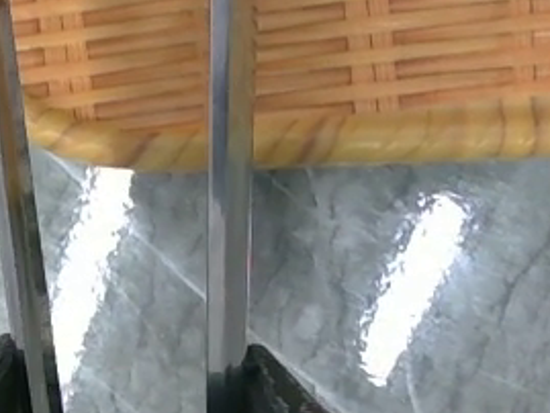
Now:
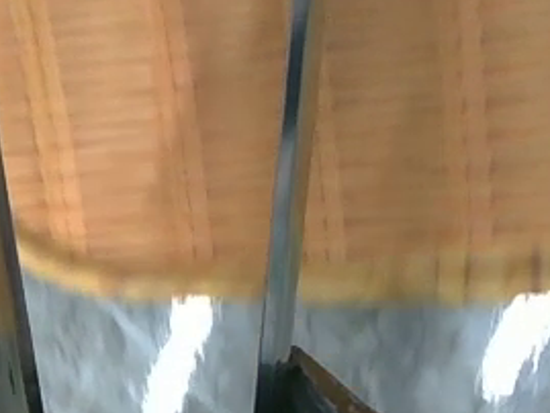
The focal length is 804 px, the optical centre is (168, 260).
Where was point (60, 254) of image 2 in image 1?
[61, 113]
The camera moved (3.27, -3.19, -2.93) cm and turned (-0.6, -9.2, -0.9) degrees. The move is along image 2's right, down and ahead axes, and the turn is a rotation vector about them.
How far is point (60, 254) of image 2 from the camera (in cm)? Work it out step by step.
Same point in image 1: (61, 113)
Lens distortion: small
Corrected for the turn = (61, 113) rotated by (0.6, 9.2, 0.9) degrees = (193, 105)
Parallax in y = 105 - 254 = -149 px
Pixels from centre = 105 - 260 = -155 px
Depth = (focal length * move down - pixels from centre * move ahead) / parallax = (804 * (-3.19) - (-155) * (-2.93)) / (-149) = (-2564.76 - 454.15) / (-149) = -3018.91 / (-149) = 20.3 cm
